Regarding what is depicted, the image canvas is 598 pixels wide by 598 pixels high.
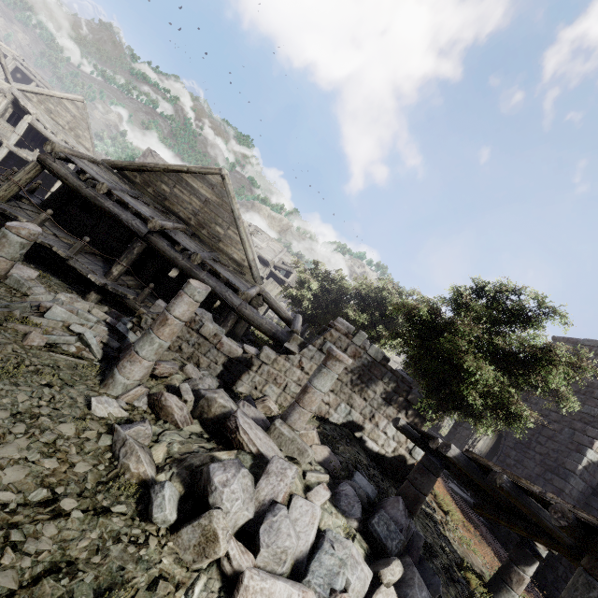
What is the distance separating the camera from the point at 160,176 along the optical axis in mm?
13281

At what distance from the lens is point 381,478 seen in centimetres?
827

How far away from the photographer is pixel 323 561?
4.14 metres

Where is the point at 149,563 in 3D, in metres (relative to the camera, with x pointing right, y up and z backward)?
(-1.74, -3.09, -3.48)

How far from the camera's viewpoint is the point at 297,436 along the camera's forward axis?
621 centimetres

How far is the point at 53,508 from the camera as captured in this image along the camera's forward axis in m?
3.49

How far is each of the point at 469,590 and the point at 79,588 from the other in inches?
323

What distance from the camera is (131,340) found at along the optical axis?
802cm

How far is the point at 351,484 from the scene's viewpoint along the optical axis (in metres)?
6.37

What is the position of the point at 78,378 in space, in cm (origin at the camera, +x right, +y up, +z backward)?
(-430, -156, -584)

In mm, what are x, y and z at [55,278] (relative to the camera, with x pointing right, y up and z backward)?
(-9037, 746, -11102)

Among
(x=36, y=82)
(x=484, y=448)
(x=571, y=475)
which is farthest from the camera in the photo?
(x=36, y=82)

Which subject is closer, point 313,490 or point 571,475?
point 313,490

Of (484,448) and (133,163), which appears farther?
(484,448)

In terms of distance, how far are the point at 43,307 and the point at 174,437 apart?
4.84 metres

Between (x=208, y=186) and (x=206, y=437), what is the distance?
11.0 metres

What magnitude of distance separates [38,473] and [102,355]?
353cm

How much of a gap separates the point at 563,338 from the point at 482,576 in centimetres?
1310

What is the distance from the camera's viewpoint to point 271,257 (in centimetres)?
3166

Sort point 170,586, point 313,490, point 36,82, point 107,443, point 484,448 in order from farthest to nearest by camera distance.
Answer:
point 36,82
point 484,448
point 313,490
point 107,443
point 170,586

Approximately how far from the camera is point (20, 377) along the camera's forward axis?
4977 mm

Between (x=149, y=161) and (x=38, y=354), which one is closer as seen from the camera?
(x=38, y=354)

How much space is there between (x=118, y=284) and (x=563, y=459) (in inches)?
747
